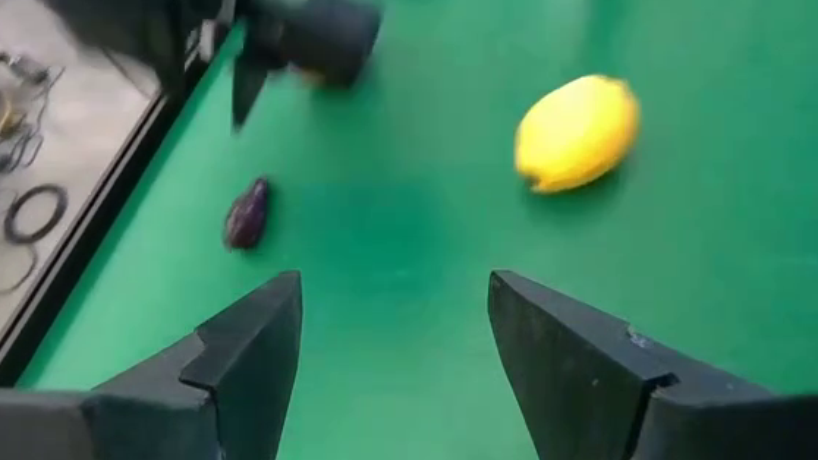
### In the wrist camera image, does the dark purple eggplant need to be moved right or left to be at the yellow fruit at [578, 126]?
Right.

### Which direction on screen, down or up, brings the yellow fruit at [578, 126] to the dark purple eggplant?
Down.

